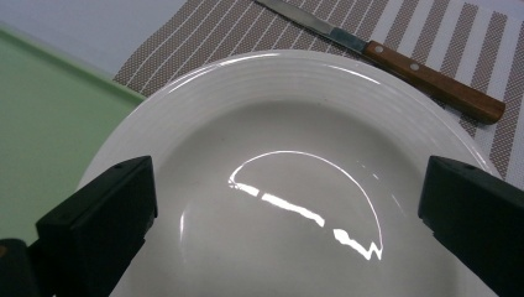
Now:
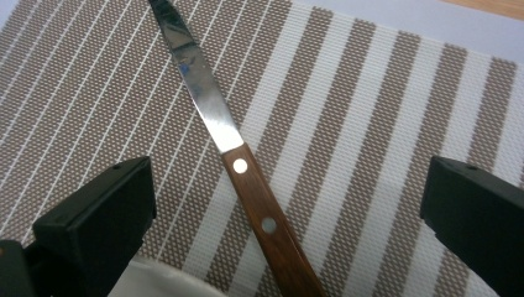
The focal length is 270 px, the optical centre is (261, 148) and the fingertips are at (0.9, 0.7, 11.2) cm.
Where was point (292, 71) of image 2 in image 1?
[397, 19]
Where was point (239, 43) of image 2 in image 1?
[355, 16]
